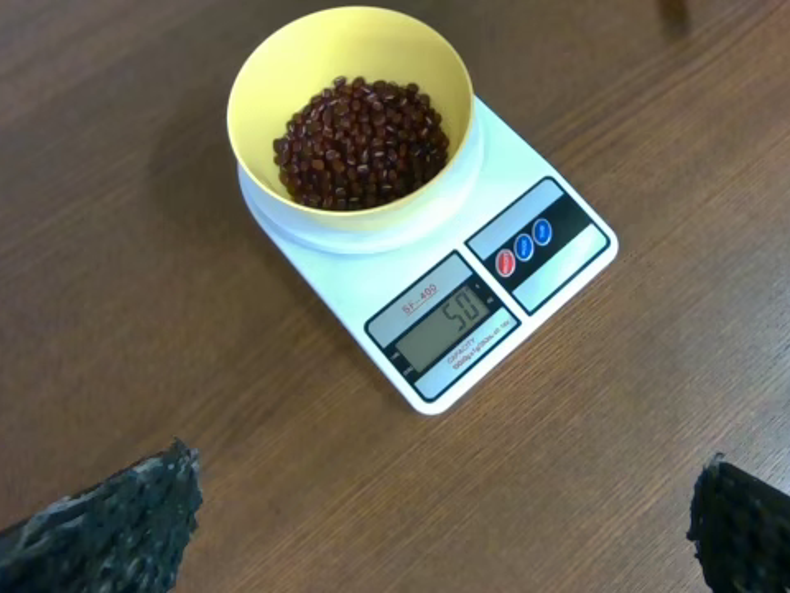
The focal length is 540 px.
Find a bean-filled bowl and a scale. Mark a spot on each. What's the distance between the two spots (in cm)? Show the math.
Bean-filled bowl: at (351, 96), depth ≈ 30.2 cm
Scale: at (440, 302), depth ≈ 29.4 cm
Offset across the image ≈ 12.7 cm
Depth offset = 30.2 − 29.4 = 0.8 cm
Total distance = √(offset across the image² + depth offset²) = √(12.7² + 0.8²) = 12.7 cm
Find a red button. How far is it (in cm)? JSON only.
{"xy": [506, 257], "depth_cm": 30.3}
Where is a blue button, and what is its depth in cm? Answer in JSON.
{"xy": [542, 228], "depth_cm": 30.9}
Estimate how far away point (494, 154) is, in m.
0.321
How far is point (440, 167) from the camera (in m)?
0.290
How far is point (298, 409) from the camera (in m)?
0.295
